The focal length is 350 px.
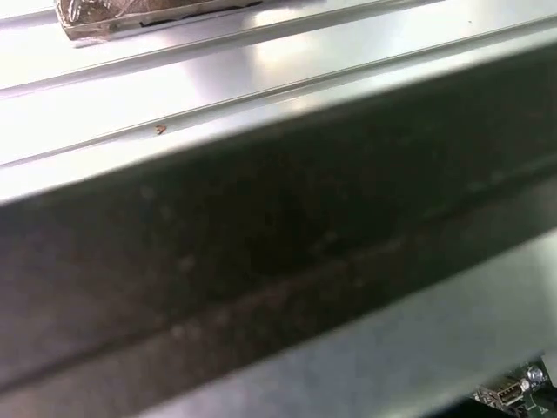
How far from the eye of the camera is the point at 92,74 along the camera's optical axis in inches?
7.48

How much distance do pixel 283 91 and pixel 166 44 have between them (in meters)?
0.07

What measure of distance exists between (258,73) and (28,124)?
5.08 inches

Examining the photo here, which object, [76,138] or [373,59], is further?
[373,59]

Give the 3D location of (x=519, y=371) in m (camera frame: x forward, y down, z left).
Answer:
(0.180, 0.083, -0.128)

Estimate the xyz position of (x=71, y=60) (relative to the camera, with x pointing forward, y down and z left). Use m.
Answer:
(0.189, -0.084, 0.113)

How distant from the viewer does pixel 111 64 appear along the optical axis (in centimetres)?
19.2

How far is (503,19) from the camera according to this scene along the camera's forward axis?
238 mm

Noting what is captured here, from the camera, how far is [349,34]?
219 millimetres

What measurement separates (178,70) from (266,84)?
0.05 m

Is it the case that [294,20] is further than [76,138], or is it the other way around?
[294,20]

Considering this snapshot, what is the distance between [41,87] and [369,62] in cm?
19.1

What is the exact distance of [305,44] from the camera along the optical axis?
214mm

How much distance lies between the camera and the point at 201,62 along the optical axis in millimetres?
201

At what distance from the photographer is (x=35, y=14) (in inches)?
7.39

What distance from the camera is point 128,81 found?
0.19 meters
